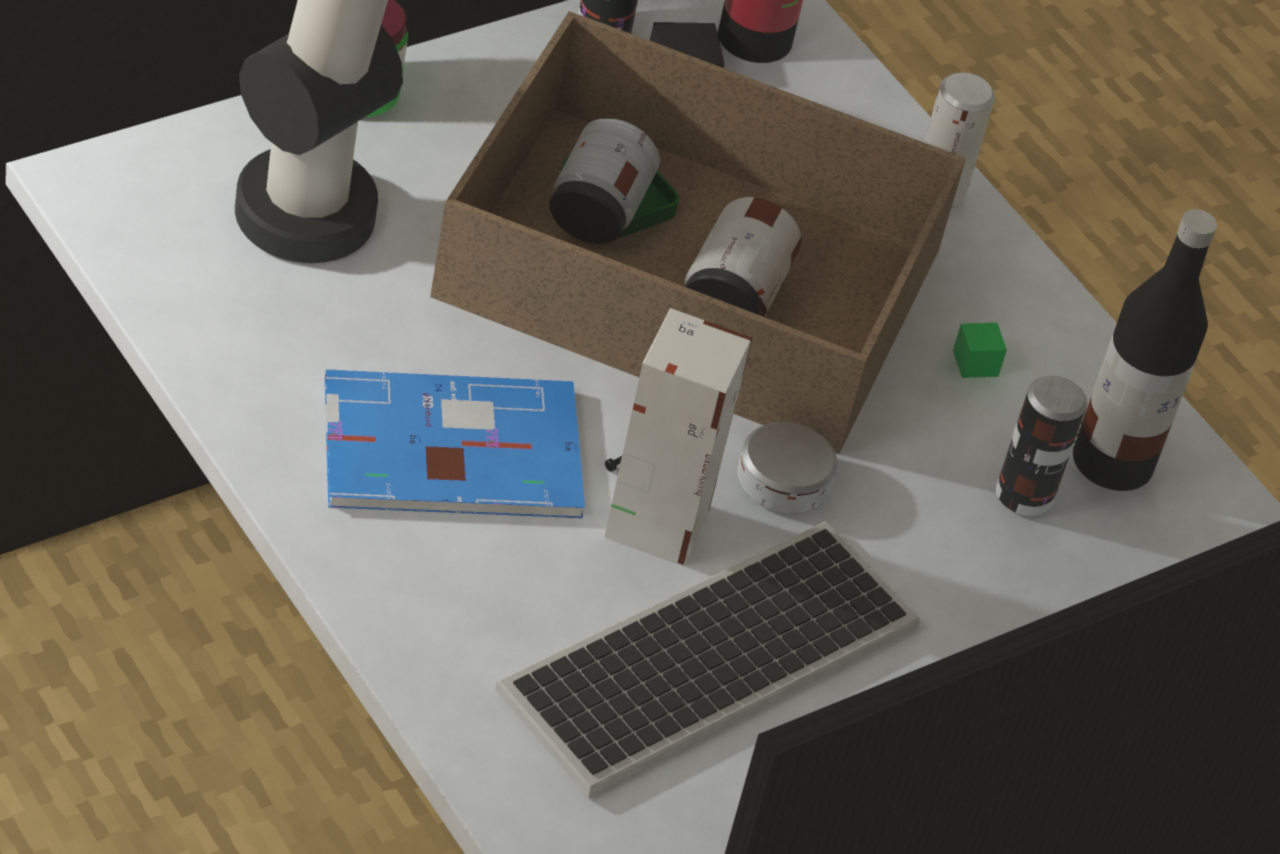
Work out how far the can @ [787, 467] is from the camera's viewpoint. Round it. -> 3.2 meters
How far is it from the box @ [677, 435] over to the cube @ [979, 350]? Round it. -> 0.4 meters
What is the depth value of the spot at pixel [883, 228]? Round it. -> 3.5 meters
I wonder if the jar @ [604, 181] is further away from the camera than the spot at pixel [109, 407]. True or false? -> false
